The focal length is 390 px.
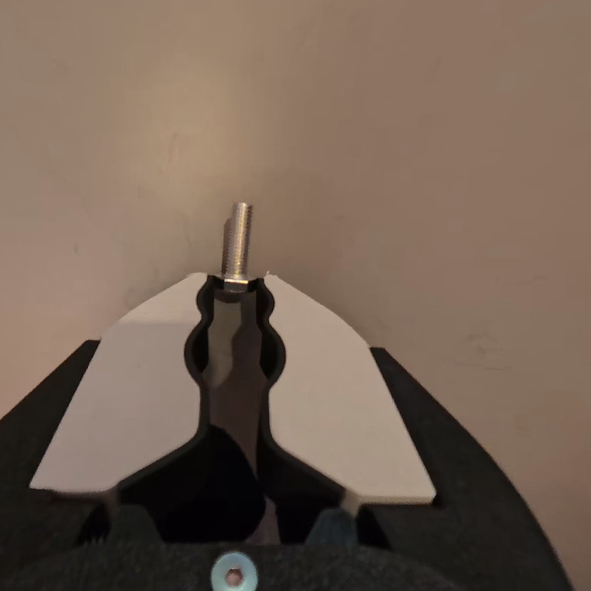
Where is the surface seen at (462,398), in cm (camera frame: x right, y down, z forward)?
(7.0, 4.5, 18.1)

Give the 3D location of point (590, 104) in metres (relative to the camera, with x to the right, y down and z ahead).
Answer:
(0.121, -0.079, 0.188)

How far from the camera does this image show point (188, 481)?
6.8 cm

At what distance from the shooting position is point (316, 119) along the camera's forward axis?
152 millimetres

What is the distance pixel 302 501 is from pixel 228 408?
83 mm

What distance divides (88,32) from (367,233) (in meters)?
0.122

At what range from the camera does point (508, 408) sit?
0.188 metres

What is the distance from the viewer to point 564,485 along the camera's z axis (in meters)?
0.200

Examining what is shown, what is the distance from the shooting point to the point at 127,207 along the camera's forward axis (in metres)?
0.133

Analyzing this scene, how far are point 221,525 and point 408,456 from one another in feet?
0.369

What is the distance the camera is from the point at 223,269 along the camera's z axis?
140 millimetres

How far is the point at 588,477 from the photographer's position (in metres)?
0.204

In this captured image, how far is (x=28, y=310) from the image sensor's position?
12.4cm

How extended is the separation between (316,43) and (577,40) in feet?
0.368

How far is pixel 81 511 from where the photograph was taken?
54mm

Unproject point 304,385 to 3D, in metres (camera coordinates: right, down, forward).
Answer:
(0.001, 0.019, 0.084)
